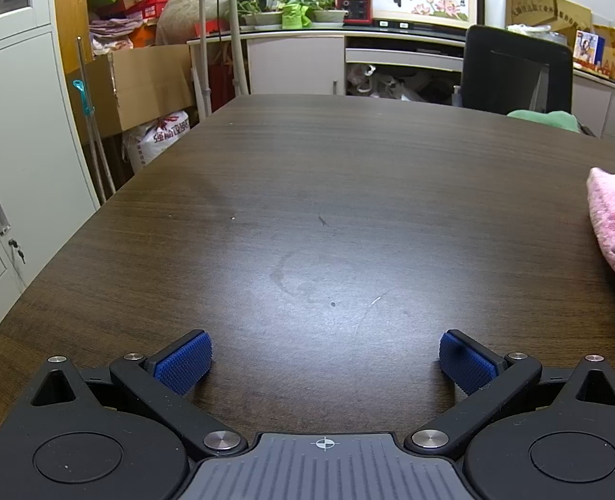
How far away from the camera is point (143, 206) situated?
26.7 centimetres

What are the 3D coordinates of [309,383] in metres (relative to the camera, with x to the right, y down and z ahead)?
(0.000, 0.057, 0.144)

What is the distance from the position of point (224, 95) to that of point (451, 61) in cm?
104.1

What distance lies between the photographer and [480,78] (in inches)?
41.82

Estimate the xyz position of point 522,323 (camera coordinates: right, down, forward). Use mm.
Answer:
(114, 40, 159)

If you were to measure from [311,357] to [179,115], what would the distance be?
1.611 m

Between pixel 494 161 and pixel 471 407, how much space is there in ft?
1.053

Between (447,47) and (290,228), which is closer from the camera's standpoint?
(290,228)

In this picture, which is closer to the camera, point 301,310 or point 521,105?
point 301,310

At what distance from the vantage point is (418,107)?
0.466 m

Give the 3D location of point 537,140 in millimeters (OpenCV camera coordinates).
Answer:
(305, -148, 381)

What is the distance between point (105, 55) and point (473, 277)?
1.415 meters

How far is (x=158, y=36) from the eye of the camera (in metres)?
1.496

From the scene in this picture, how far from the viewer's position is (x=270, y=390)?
14.1cm

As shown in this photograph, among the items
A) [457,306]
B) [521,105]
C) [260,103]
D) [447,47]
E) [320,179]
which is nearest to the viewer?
[457,306]

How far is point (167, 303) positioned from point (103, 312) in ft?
0.137

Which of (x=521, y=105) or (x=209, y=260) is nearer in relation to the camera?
(x=209, y=260)

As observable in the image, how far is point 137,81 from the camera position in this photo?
1198 millimetres

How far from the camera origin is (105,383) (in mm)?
82

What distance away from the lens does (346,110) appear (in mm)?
445

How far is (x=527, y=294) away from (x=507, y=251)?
39 millimetres

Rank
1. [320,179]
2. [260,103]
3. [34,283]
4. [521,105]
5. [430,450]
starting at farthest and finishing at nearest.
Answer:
[521,105], [260,103], [320,179], [34,283], [430,450]

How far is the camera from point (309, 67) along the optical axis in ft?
4.470
